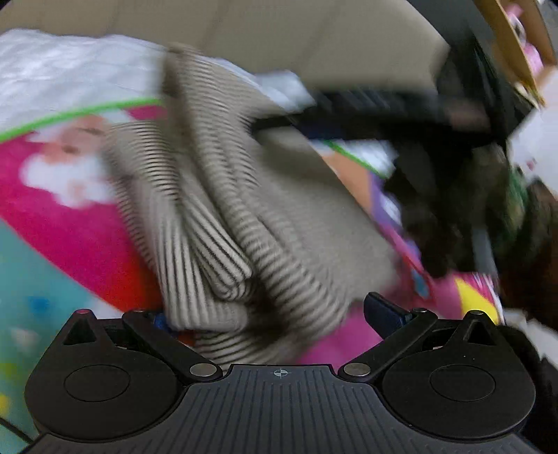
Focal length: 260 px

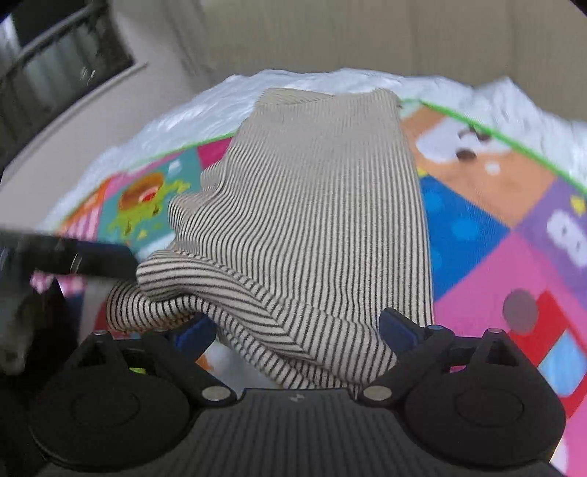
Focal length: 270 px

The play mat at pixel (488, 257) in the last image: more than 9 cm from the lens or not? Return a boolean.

True

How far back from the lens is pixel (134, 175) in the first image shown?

13.8 cm

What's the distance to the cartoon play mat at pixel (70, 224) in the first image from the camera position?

12.2 cm

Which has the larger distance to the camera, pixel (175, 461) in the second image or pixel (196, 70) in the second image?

Pixel (196, 70) in the second image

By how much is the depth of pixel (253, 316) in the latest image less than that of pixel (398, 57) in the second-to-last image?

29.1 cm

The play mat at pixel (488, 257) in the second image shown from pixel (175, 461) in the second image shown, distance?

18.8 cm

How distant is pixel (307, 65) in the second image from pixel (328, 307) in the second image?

62.2 cm

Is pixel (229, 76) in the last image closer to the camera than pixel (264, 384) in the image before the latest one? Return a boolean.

False

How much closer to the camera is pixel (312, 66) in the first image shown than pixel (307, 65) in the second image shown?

12.1 cm

